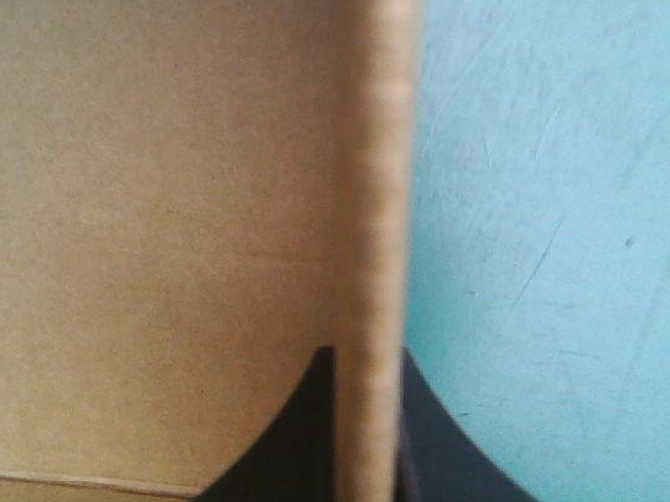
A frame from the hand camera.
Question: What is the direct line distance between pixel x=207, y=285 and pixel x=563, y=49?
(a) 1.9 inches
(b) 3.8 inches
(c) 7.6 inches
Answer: (c)

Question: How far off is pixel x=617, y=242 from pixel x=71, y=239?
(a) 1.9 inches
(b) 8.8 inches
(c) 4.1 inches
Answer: (b)

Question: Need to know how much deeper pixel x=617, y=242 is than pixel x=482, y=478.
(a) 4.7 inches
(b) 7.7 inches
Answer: (b)

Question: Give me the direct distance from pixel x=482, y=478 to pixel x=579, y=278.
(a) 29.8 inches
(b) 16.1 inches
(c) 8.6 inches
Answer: (c)

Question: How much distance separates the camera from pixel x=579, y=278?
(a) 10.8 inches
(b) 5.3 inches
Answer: (a)

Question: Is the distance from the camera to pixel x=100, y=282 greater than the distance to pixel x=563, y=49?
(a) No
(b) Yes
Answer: (a)

